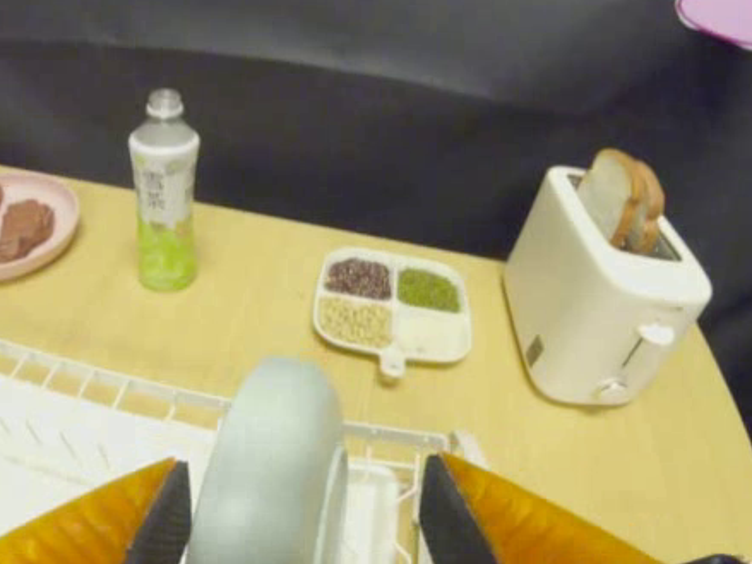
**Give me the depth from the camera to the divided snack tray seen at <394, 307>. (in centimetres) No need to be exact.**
It's roughly 57 cm from the lens.

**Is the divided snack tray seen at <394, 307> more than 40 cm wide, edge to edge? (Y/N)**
N

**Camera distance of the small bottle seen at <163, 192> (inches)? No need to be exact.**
19 in from the camera.

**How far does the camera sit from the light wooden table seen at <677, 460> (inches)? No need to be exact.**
Depth: 17 in.

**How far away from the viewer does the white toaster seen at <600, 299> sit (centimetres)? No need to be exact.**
About 41 cm.

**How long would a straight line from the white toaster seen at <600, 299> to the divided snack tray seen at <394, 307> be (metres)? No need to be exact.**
It's about 0.22 m.

